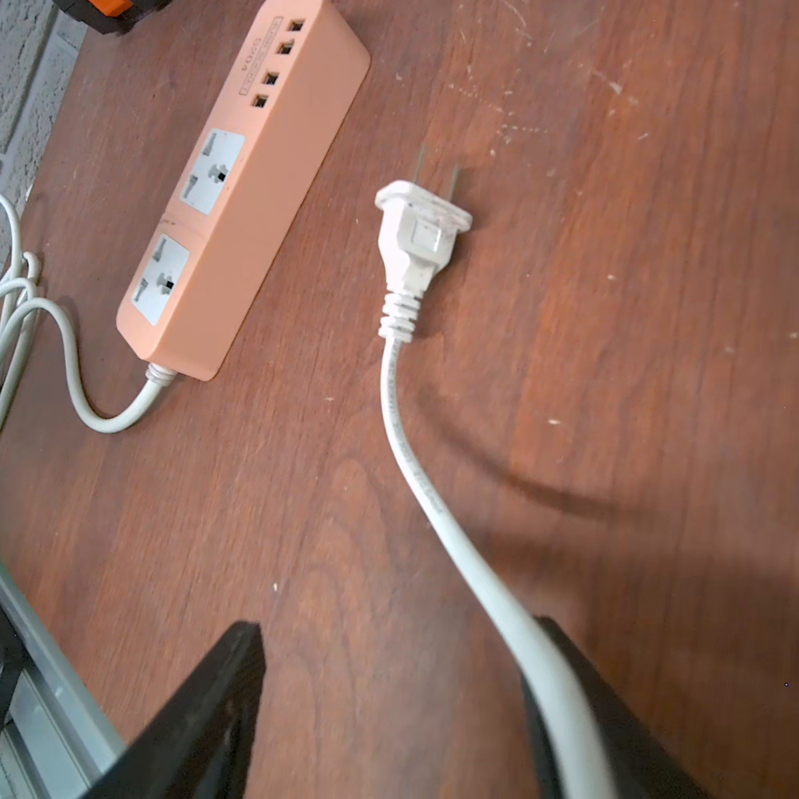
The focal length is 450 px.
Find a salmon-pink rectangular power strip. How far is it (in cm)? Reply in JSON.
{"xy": [293, 81], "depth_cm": 17.7}
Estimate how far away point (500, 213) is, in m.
0.14
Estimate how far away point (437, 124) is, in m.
0.17
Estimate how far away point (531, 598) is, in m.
0.11
